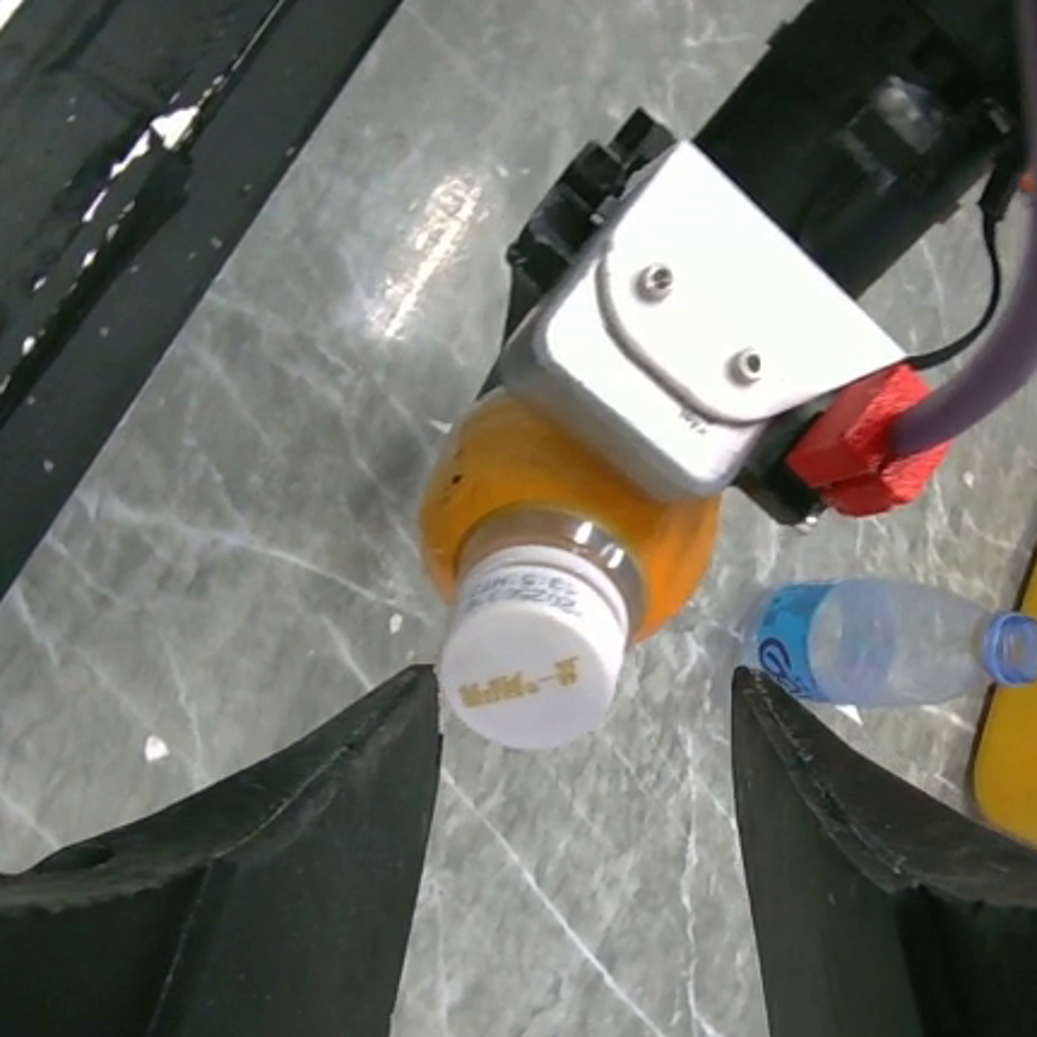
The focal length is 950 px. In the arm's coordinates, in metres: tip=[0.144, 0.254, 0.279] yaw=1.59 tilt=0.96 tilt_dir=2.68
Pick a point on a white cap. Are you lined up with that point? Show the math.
White cap: pixel (535, 648)
Where the gripper would land if lowered straight down: (563, 683)
Gap right in the image ≈ -0.005 m
Gap up in the image ≈ 0.006 m
Image right, in the arm's axes = (cos(yaw), sin(yaw)) = (cos(1.59), sin(1.59)) = (-0.019, 1.000)
Image up, in the arm's axes = (-sin(yaw), cos(yaw)) = (-1.000, -0.019)
Move = gap right × image right + gap up × image up = -0.005 × (-0.019, 1.000) + 0.006 × (-1.000, -0.019) = (-0.006, -0.005) m
Target = tip + move = (0.144, 0.254) + (-0.006, -0.005) = (0.138, 0.249) m
Distance to move = √((-0.006)² + (-0.005)²) = 0.008 m
Lined up (within 0.02 m)? 0.008 < 0.02, so yes
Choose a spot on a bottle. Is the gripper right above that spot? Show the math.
Bottle: pixel (862, 638)
Where the gripper would land if lowered straight down: (563, 683)
Gap right in the image ≈ 0.263 m
Gap up in the image ≈ -0.031 m (measured parallel to the ground, though from here the point appears above the landing spot)
Image right, in the arm's axes = (cos(yaw), sin(yaw)) = (cos(1.59), sin(1.59)) = (-0.019, 1.000)
Image up, in the arm's axes = (-sin(yaw), cos(yaw)) = (-1.000, -0.019)
Move = gap right × image right + gap up × image up = 0.263 × (-0.019, 1.000) + (-0.031) × (-1.000, -0.019) = (0.026, 0.264) m
Target = tip + move = (0.144, 0.254) + (0.026, 0.264) = (0.170, 0.518) m
Distance to move = √(0.026² + 0.264²) = 0.265 m
Lined up (within 0.02 m)? 0.265 ≥ 0.02, so no
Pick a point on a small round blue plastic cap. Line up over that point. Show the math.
Small round blue plastic cap: pixel (1016, 648)
Where the gripper would land if lowered straight down: (563, 683)
Gap right in the image ≈ 0.286 m
Gap up in the image ≈ -0.030 m (measured parallel to the ground, though from here the point appears above the landing spot)
Image right, in the arm's axes = (cos(yaw), sin(yaw)) = (cos(1.59), sin(1.59)) = (-0.019, 1.000)
Image up, in the arm's axes = (-sin(yaw), cos(yaw)) = (-1.000, -0.019)
Move = gap right × image right + gap up × image up = 0.286 × (-0.019, 1.000) + (-0.030) × (-1.000, -0.019) = (0.025, 0.287) m
Target = tip + move = (0.144, 0.254) + (0.025, 0.287) = (0.169, 0.541) m
Distance to move = √(0.025² + 0.287²) = 0.288 m
Lined up to begin with (within 0.02 m)? 0.288 ≥ 0.02, so no
